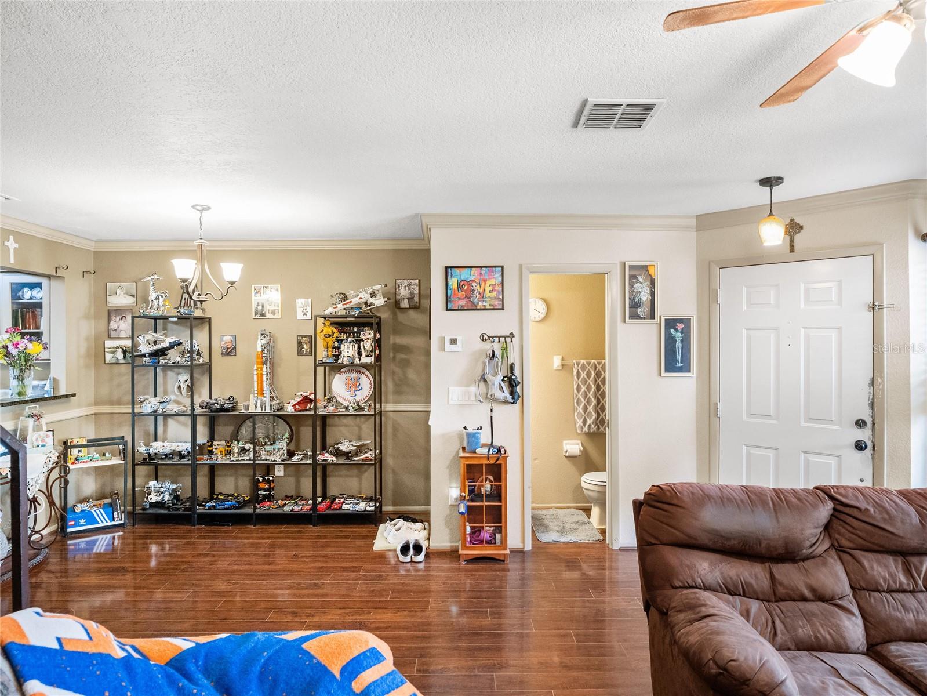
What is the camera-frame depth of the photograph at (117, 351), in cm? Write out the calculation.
Opposite edges: (104, 351), (130, 351)
Real size across the view ≈ 24.1 cm
Size in the image = 130 - 104 = 26 px
Focal length ≈ 540 px
Distance from the camera = focal length × real size / size in the image = 540 × 24.1 / 26 = 500.5 cm
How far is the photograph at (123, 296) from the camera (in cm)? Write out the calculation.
Opposite edges: (106, 294), (136, 294)
Real size across the view ≈ 27.1 cm
Size in the image = 136 - 106 = 30 px
Distance from the camera = focal length × real size / size in the image = 540 × 27.1 / 30 = 487.8 cm
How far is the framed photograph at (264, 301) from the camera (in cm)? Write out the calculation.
Opposite edges: (266, 284), (266, 318)
Real size across the view ≈ 30.8 cm
Size in the image = 318 - 284 = 34 px
Distance from the camera = focal length × real size / size in the image = 540 × 30.8 / 34 = 489.2 cm
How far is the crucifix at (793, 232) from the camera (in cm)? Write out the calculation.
Opposite edges: (800, 223), (789, 252)
Real size across the view ≈ 20.3 cm
Size in the image = √((800 - 789)² + (252 - 223)²) = 31 px
Distance from the camera = focal length × real size / size in the image = 540 × 20.3 / 31 = 353.6 cm
